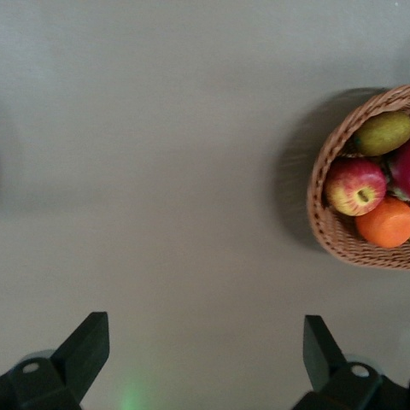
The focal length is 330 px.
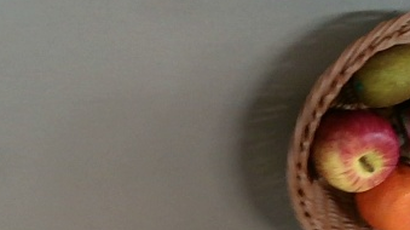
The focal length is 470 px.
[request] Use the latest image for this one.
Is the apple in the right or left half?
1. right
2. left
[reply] 1
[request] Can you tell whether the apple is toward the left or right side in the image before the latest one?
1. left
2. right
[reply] 2
